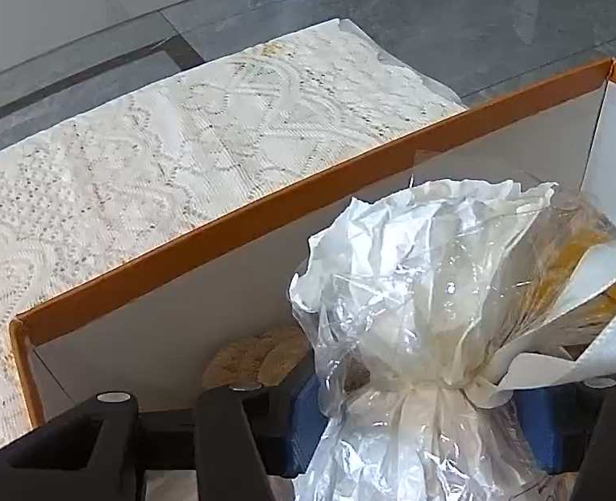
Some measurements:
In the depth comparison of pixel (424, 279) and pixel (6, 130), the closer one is pixel (424, 279).
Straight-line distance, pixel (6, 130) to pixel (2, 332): 1.076 m.
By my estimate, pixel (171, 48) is 1.389 m from the camera.
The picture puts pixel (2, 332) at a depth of 0.318 m.
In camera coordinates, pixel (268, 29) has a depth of 1.405 m.
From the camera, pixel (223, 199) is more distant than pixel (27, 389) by 0.213 m.
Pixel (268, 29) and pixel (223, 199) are 1.148 m apart.
